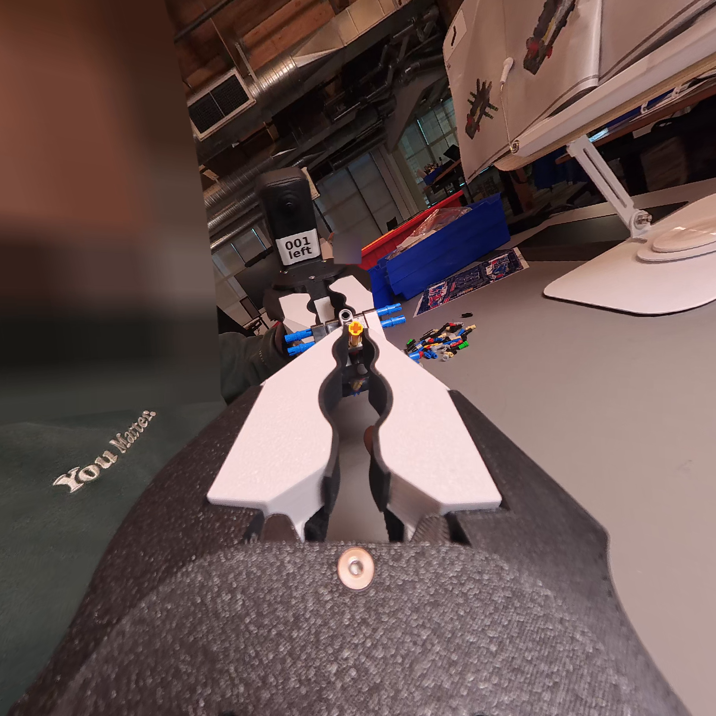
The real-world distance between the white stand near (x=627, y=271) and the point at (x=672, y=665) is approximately 32.5 centimetres.
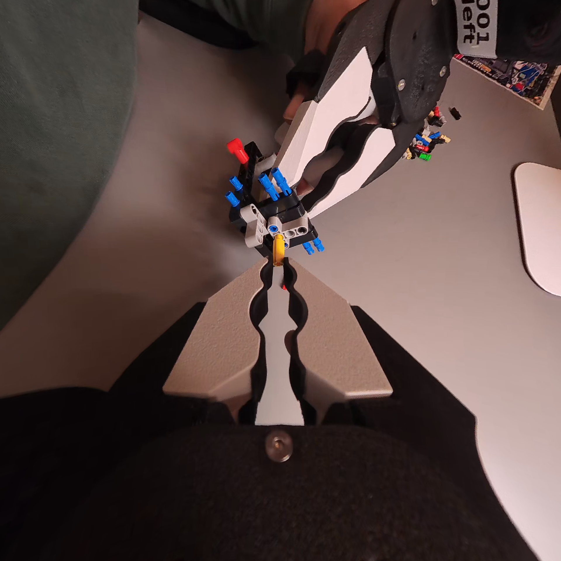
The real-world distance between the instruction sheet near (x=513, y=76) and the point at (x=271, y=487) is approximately 56.1 centimetres.
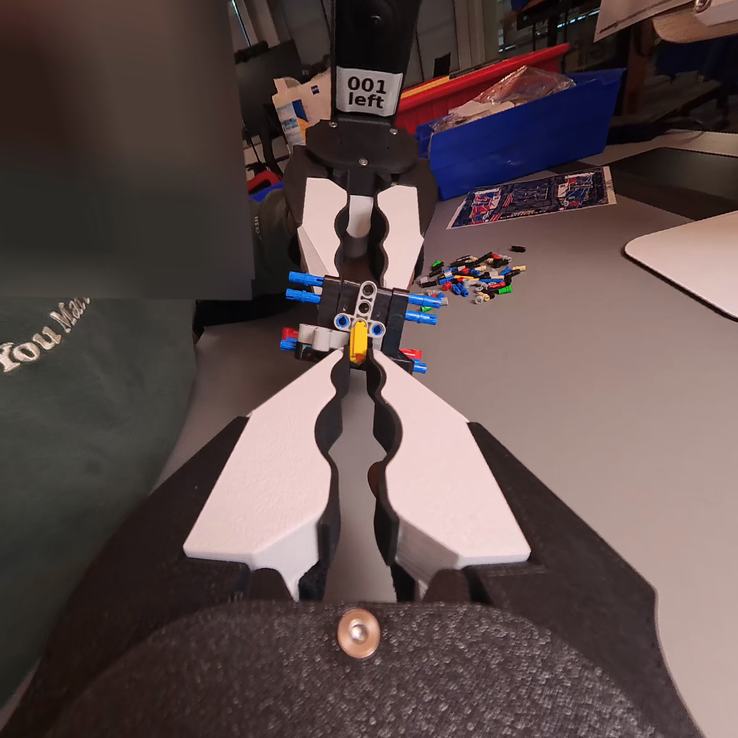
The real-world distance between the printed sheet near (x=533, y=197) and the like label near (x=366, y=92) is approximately 39.6 centimetres.
